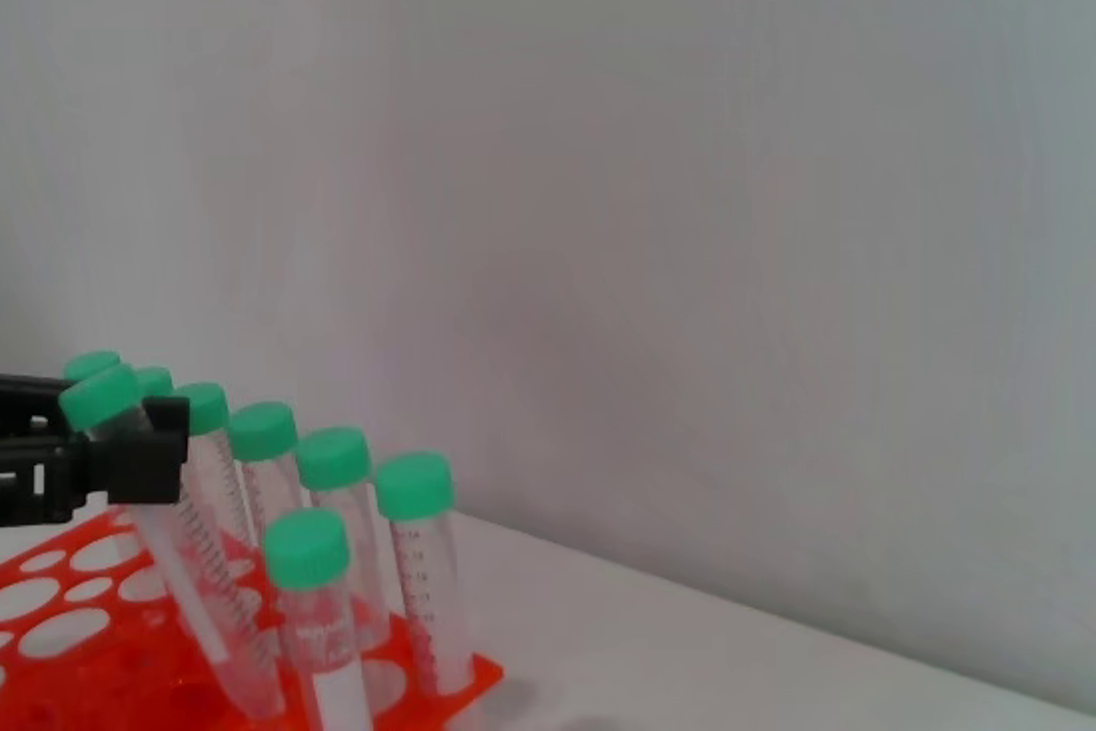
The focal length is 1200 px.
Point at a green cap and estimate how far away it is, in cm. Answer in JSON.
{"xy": [308, 552], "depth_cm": 32.7}
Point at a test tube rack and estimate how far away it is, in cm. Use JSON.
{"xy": [94, 656], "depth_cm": 43.6}
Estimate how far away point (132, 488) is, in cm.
34.7
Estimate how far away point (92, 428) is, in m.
0.345
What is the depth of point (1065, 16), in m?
0.342
